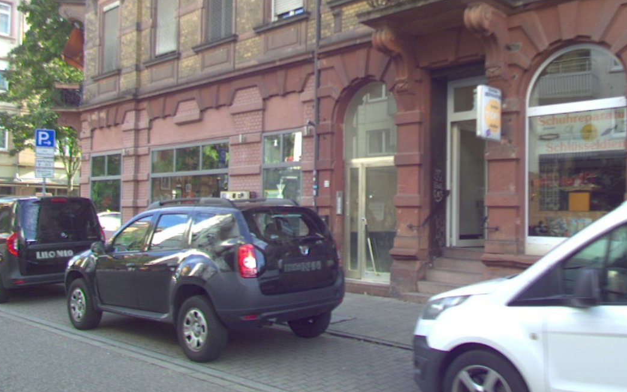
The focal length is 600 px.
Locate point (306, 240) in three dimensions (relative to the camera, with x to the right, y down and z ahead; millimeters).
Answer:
(-78, 461, 6349)

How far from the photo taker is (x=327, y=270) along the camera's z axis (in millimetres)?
6399

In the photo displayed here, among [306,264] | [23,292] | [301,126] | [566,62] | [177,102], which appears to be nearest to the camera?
[306,264]

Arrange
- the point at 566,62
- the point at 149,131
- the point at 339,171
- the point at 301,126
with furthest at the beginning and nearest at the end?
the point at 149,131, the point at 301,126, the point at 339,171, the point at 566,62

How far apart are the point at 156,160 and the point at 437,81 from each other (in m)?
9.02

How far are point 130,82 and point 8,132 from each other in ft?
60.8

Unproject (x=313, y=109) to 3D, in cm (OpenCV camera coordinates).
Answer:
(1, -167, 1192)

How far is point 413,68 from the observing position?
32.6ft

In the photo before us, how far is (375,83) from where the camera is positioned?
1091 cm

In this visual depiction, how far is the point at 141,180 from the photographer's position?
54.1ft

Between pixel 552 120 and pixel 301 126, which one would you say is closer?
pixel 552 120

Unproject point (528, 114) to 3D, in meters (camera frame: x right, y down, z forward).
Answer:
(3.23, -1.18, 8.79)

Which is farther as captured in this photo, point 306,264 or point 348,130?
point 348,130

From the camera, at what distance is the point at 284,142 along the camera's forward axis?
12640 mm

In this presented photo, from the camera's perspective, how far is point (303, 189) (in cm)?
1197

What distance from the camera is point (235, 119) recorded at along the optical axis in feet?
44.9

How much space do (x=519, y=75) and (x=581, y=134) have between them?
4.36 ft

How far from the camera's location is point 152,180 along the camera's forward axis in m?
16.2

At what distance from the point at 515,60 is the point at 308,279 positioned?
4.78 m

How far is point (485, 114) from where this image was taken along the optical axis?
32.5 ft

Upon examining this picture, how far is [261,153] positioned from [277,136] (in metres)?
0.61

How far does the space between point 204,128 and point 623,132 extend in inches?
373
